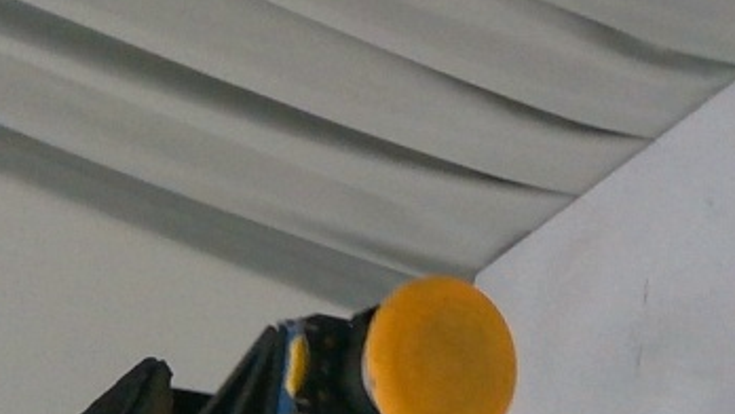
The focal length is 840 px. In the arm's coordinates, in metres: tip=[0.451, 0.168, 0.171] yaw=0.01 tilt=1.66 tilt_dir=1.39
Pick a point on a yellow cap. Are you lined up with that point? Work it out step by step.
Yellow cap: at (438, 364)
Where the gripper would land, going straight down: right of the picture
Offset right in the picture ~ -0.045 m
Offset up in the picture ~ 0.082 m
Picture right, in the arm's axes = (cos(yaw), sin(yaw)) = (cos(0.01), sin(0.01)) = (1.000, 0.010)
Picture up, in the arm's axes = (-sin(yaw), cos(yaw)) = (-0.010, 1.000)
Move = offset right * picture right + offset up * picture up = -0.045 * (1.000, 0.010) + 0.082 * (-0.010, 1.000) = (-0.046, 0.082) m
Goal = tip + move = (0.451, 0.168) + (-0.046, 0.082) = (0.405, 0.250) m
Length of the move = sqrt((-0.046)**2 + 0.082**2) = 0.094 m
Lined up (within 0.02 m)? 0.094 >= 0.02, so no
